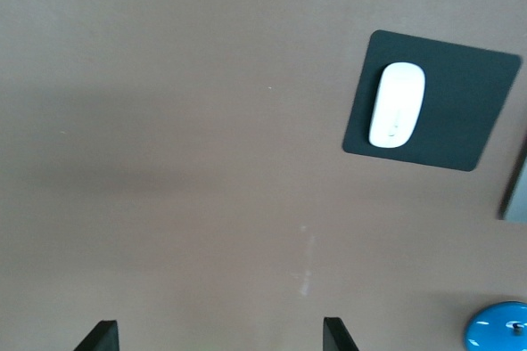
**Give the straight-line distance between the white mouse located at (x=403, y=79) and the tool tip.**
0.407 metres

